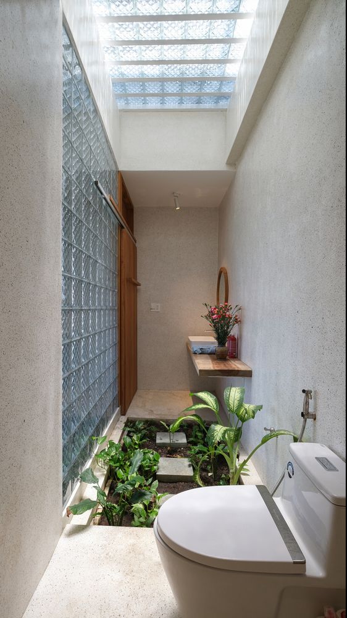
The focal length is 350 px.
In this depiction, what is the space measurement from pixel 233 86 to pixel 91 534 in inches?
118

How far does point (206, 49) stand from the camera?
2.23 metres

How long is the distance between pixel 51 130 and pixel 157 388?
316 centimetres

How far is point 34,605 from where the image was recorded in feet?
3.76

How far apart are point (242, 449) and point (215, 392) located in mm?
1553

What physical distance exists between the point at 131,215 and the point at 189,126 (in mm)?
1278

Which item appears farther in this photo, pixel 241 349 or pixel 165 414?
pixel 165 414

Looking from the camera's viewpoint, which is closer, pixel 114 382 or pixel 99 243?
pixel 99 243

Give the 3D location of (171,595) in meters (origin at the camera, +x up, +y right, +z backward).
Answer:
(-1.02, -0.01, -1.24)

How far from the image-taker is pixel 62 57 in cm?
149

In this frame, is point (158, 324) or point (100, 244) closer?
point (100, 244)

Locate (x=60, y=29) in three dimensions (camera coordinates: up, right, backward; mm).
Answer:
(1137, -461, -1417)

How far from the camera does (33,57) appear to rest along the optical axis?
114 centimetres

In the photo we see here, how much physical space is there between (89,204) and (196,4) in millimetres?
1221

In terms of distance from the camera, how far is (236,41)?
2.13 metres

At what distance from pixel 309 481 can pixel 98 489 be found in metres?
1.10

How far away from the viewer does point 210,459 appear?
7.69 feet

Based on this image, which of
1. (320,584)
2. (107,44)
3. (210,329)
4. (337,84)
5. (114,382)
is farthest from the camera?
(210,329)

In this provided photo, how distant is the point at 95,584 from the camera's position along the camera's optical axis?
4.16 ft

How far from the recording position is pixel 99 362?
2.29m

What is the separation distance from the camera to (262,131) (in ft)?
6.80

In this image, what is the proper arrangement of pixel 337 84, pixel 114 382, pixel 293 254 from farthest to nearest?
1. pixel 114 382
2. pixel 293 254
3. pixel 337 84

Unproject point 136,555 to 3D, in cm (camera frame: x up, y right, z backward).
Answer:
(-101, -15, -143)
